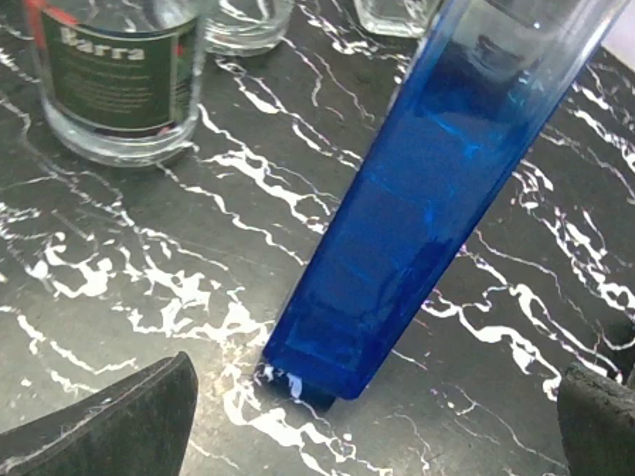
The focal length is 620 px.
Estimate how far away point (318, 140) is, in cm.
45.1
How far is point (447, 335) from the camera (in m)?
0.417
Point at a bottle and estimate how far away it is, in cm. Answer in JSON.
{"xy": [115, 12], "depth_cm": 28.7}
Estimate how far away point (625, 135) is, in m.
0.581
